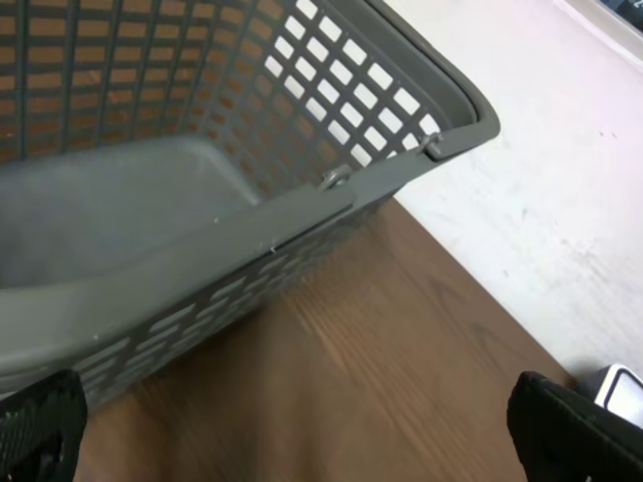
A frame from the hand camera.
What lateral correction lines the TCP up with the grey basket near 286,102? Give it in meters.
For the fingers to line up with the grey basket near 286,102, the hand should shift 0.015 meters left.

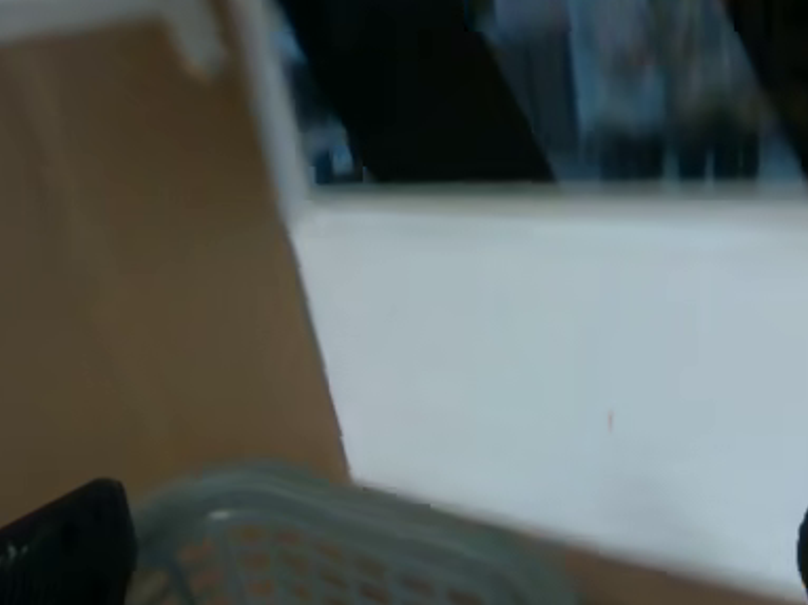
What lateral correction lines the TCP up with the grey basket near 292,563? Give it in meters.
For the fingers to line up with the grey basket near 292,563, the hand should shift 0.122 meters left.

